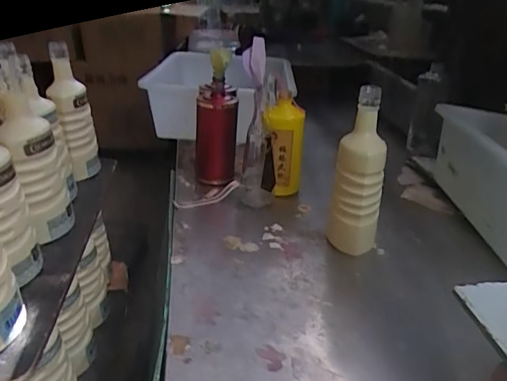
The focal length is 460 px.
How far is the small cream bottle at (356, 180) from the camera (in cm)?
68.3
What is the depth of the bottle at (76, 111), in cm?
75.1
